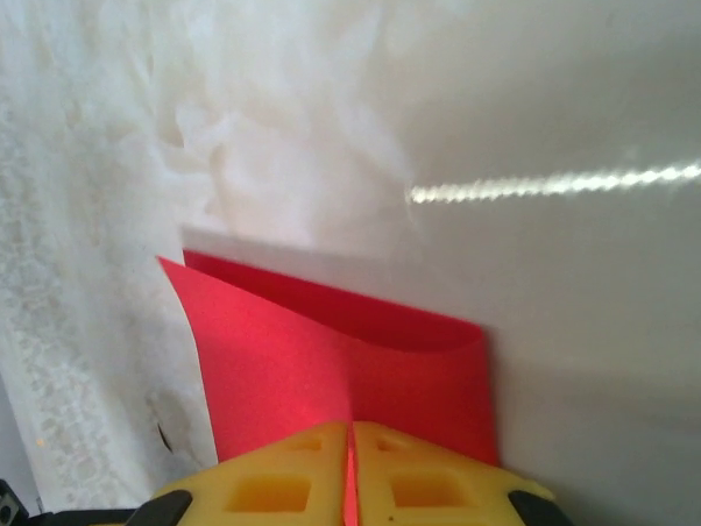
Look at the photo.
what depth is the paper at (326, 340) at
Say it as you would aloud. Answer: eighty-nine millimetres
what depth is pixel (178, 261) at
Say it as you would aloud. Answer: one hundred twenty-seven millimetres
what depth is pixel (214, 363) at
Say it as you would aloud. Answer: one hundred twenty-four millimetres
